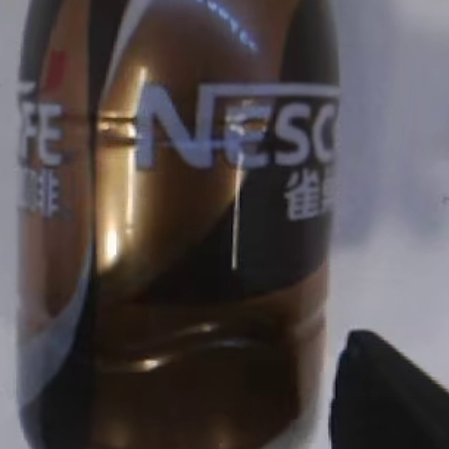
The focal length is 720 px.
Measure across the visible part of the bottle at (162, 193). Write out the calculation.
Physical span ≈ 5.3 cm
Endpoints: (20, 193), (331, 194)
Apparent span = √((331 - 20)² + (194 - 193)²) = 311 px
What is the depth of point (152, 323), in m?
0.111
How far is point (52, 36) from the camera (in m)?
0.116
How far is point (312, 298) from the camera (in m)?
0.121
